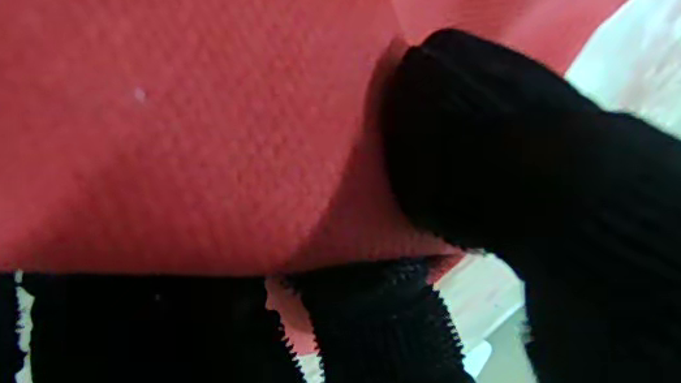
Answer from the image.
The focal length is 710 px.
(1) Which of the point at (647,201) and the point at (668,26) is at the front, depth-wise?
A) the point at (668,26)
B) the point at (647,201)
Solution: B
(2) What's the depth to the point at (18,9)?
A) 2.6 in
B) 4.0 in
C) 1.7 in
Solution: A
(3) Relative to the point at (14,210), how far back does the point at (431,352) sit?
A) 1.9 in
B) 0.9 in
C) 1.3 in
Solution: C
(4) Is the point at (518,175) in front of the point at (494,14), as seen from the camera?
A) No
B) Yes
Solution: B
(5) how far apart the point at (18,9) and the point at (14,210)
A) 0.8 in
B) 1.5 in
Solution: A
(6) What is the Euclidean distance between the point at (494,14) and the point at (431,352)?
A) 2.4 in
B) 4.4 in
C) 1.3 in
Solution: B
